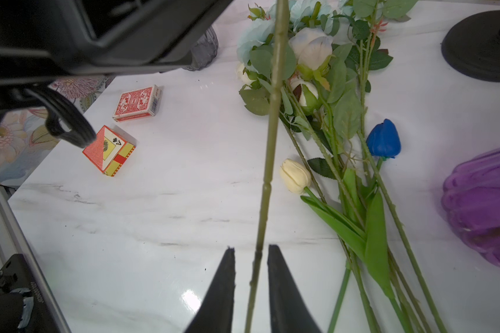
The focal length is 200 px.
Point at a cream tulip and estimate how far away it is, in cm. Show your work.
Location: (294, 176)
Edge pixels: (282, 163), (305, 187)
Size in the image = sqrt((305 - 282)^2 + (187 - 163)^2) = 33 px
Real size: about 4.1 cm
Depth = focal length * real size / size in the image = 200 * 4.1 / 33 = 24.8 cm
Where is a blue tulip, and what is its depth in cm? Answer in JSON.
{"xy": [383, 138], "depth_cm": 23.1}
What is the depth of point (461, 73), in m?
0.271
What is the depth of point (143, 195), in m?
0.335
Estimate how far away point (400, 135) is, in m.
0.259
